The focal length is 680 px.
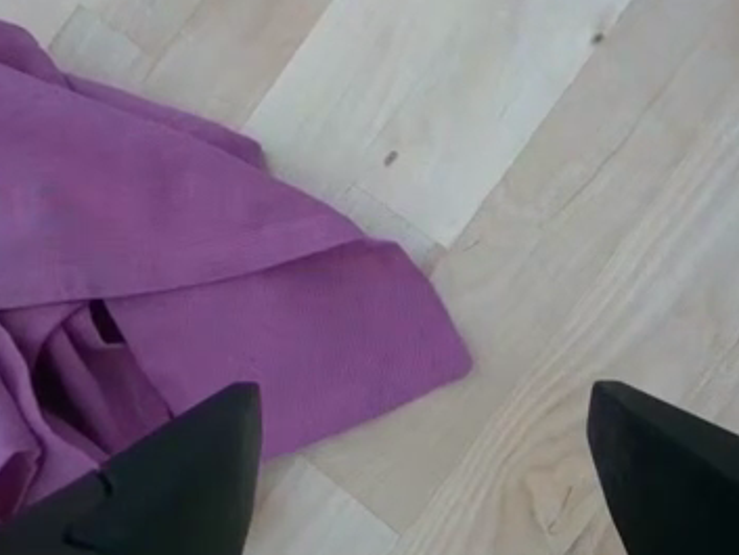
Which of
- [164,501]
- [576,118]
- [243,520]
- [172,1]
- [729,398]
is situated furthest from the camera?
[172,1]

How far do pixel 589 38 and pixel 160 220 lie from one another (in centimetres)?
16.6

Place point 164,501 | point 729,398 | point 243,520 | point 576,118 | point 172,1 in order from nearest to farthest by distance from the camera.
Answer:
point 164,501 → point 243,520 → point 729,398 → point 576,118 → point 172,1

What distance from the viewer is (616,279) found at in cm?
23.3

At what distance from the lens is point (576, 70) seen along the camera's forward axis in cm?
24.4

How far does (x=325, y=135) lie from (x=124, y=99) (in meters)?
0.07

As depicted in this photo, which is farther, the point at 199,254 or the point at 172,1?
the point at 172,1

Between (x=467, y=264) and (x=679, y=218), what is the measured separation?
0.240 ft

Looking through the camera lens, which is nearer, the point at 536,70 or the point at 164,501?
the point at 164,501

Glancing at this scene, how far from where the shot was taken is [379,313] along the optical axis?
237 mm

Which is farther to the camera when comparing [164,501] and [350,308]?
[350,308]

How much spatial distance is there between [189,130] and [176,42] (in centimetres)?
5.6

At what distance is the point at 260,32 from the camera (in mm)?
268

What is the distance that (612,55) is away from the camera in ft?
0.79

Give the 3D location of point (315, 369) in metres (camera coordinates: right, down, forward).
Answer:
(-0.019, 0.032, 0.237)

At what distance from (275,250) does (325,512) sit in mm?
96

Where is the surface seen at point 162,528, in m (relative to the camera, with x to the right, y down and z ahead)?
(-0.021, 0.026, 0.068)

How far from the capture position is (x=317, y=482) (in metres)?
0.24

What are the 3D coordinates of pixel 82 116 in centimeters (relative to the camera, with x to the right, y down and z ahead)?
(-9.8, -5.5, 23.3)

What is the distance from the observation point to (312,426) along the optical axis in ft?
0.78

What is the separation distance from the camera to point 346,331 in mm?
237

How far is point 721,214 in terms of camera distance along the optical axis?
22.9cm
